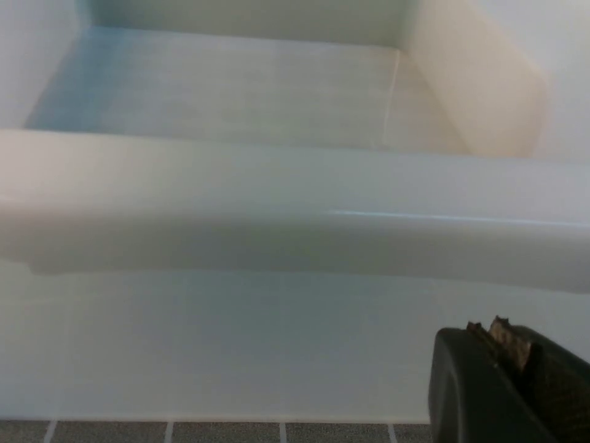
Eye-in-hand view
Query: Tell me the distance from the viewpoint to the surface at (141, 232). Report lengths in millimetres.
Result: The camera is separated from the surface at (141, 232) by 125 mm.
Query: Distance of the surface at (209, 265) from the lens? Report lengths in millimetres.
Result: The surface at (209, 265) appears at a camera distance of 134 mm.
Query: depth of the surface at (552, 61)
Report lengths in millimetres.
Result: The depth of the surface at (552, 61) is 363 mm.
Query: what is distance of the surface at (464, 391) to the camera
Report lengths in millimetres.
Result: From the look of it, the surface at (464, 391) is 93 mm from the camera.
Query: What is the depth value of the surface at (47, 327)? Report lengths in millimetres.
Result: Looking through the camera, the surface at (47, 327) is about 162 mm away.
